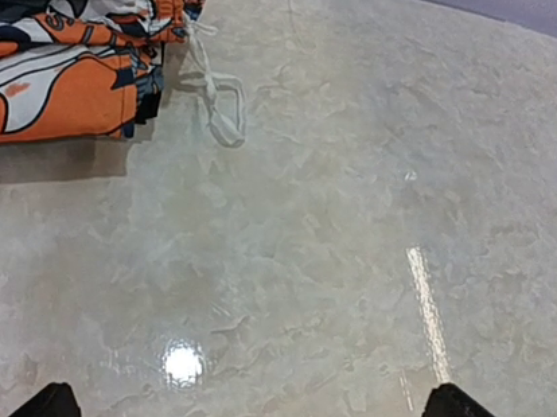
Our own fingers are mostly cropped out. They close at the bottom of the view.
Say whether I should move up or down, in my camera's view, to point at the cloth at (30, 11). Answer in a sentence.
In this camera frame, the fingers aim at the cloth at (30, 11) once they move up.
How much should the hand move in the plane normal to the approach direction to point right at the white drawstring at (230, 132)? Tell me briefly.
The gripper should go 18 millimeters left and 40 millimeters down.
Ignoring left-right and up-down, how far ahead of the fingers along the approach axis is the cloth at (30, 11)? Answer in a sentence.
The forward distance from the fingertips along the gripper's pointing direction to the cloth at (30, 11) is 246 millimeters.
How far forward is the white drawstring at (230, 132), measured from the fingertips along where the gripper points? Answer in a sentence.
The forward distance from the fingertips along the gripper's pointing direction to the white drawstring at (230, 132) is 307 millimeters.
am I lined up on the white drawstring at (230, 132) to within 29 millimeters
no
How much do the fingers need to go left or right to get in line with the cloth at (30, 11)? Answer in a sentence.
The lateral shift required before the jaws line up with the cloth at (30, 11) is 157 millimeters left.
